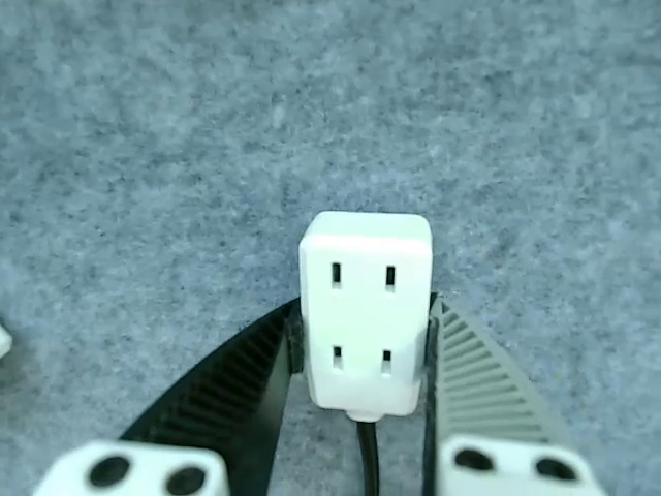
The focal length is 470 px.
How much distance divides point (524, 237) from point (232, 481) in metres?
0.091

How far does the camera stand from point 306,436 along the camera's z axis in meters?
0.145

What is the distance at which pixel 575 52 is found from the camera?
0.353ft

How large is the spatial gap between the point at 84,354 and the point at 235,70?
0.305 feet

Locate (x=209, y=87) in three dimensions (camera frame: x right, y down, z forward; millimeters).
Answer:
(-29, -39, 112)

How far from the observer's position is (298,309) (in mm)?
120

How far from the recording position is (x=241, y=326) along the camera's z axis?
0.133m

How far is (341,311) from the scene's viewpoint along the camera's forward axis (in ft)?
0.361

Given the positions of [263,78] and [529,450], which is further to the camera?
[263,78]

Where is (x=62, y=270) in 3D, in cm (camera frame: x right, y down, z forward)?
(-7.4, 0.6, 12.9)

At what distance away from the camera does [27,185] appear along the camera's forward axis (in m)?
0.121

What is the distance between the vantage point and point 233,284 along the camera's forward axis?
0.423 ft

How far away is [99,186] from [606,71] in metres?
0.127

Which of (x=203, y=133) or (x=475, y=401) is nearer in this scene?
(x=475, y=401)

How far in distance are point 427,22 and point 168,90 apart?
0.206 ft

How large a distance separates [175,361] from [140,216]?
0.044 m

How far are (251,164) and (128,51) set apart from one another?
0.125 feet

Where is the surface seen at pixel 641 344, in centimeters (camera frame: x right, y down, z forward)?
(8.7, 2.7, 13.1)

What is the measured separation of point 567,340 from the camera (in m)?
0.131

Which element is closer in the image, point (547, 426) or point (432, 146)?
point (547, 426)

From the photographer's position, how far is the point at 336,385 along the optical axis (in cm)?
11.9
